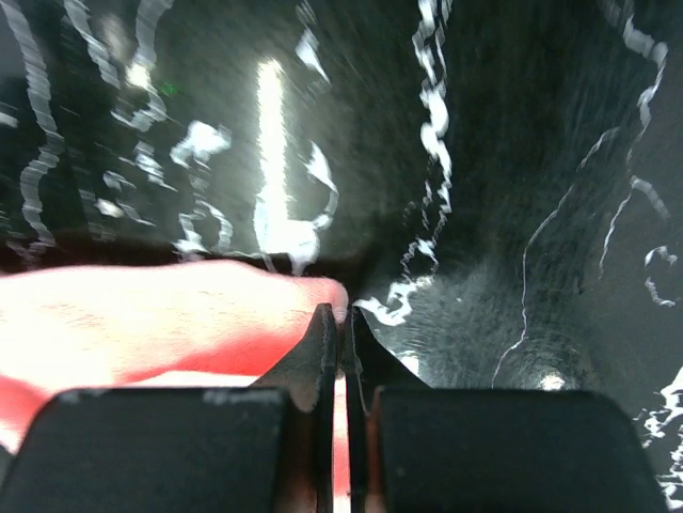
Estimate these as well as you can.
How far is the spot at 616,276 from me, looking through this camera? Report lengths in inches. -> 5.3
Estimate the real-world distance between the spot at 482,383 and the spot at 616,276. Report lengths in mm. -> 64
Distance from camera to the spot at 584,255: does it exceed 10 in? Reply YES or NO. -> NO
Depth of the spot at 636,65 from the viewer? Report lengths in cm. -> 10.7
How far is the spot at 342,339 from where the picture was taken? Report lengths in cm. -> 12.1
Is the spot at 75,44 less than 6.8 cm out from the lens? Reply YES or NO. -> NO
